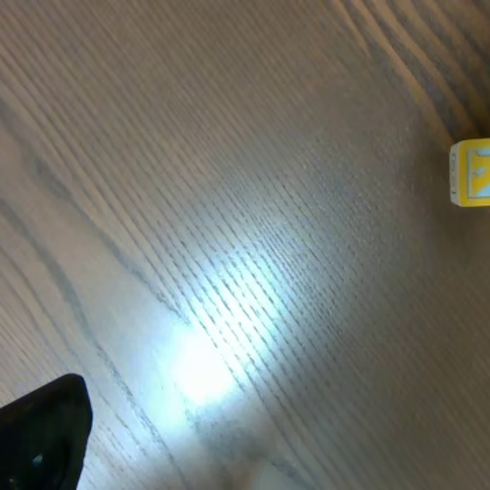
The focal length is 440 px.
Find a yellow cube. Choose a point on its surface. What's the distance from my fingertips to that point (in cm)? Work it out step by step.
Where the fingertips would meet: pixel (297, 402), depth ≈ 9.5 cm
Yellow cube: pixel (486, 161), depth ≈ 19.9 cm
Ahead = object depth − fingertip depth = 19.9 − 9.5 = 10.4 cm
Right of the fingertips ≈ 8.4 cm
Down from the fingertips ≈ -7.2 cm
Distance = √(ahead² + right² + down²) = √(10.4² + 8.4² + (-7.2)²) = 15.2 cm
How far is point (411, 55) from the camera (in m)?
0.23
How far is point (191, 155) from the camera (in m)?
0.26
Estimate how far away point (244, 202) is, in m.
0.26
